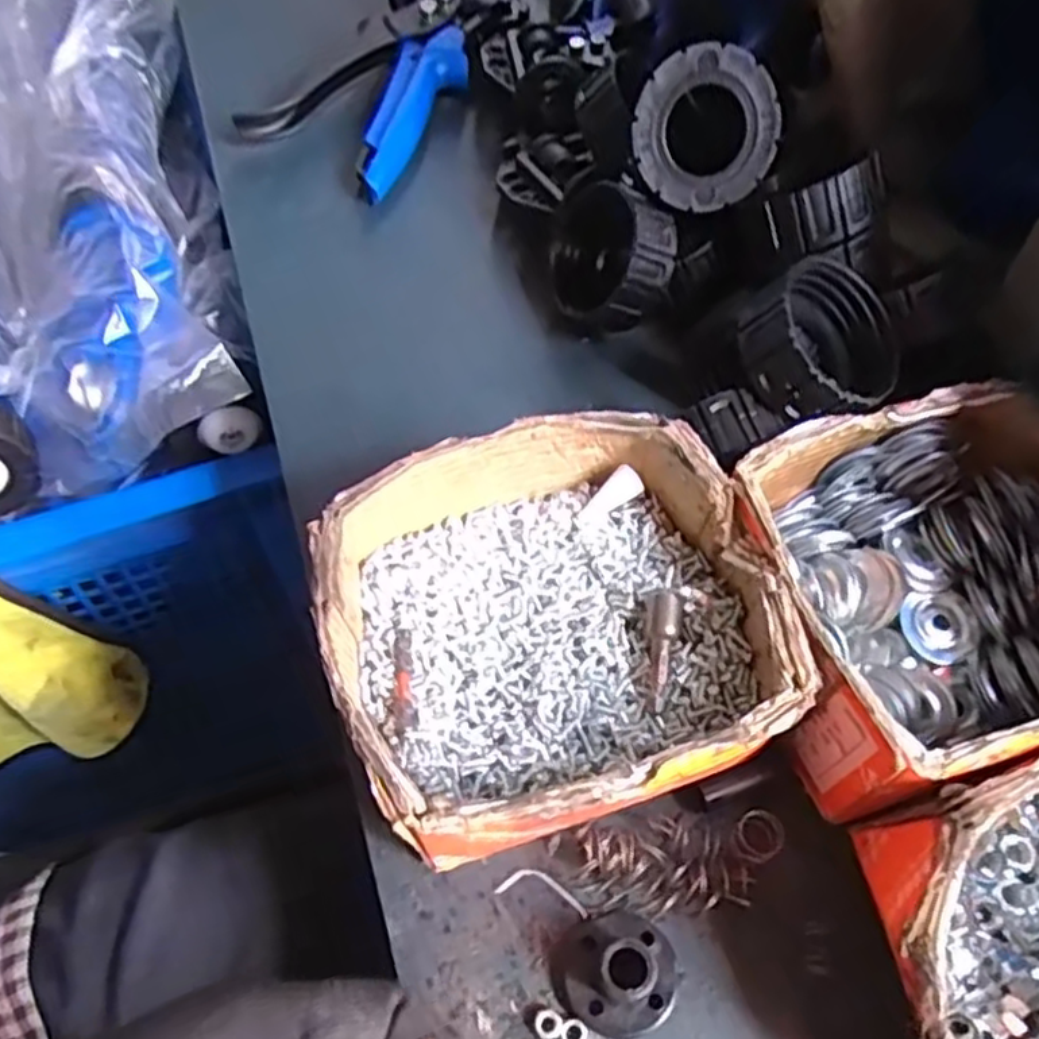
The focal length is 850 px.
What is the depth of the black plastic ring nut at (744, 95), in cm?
40.3
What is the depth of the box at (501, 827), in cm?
34.1
